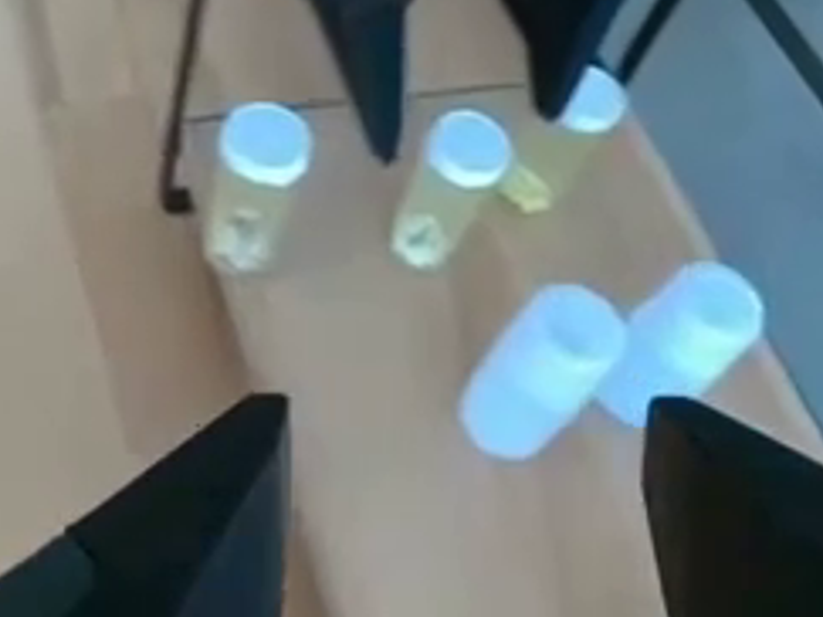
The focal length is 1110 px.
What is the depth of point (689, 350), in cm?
34.2
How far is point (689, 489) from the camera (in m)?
0.093
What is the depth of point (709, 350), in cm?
33.9
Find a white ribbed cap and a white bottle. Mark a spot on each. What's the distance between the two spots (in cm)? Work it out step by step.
White ribbed cap: at (262, 130), depth: about 33.5 cm
White bottle: at (695, 323), depth: about 33.8 cm
Difference in the image plane: about 14.5 cm
Depth difference = 33.8 - 33.5 = 0.3 cm
Total distance = sqrt(difference in the image plane^2 + depth difference^2) = sqrt(14.5^2 + 0.3^2) = 14.5 cm
